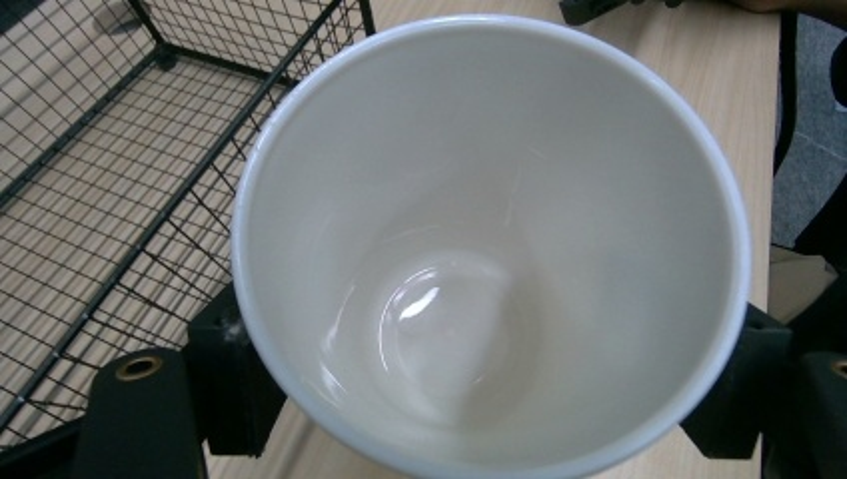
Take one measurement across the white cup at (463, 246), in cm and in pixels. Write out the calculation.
Real size ≈ 6.4 cm
Endpoints: (232, 246), (750, 246)
Size in pixels = 750 - 232 = 518 px
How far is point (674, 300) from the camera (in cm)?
6.2
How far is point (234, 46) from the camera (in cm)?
34.9
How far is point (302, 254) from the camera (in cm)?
7.4
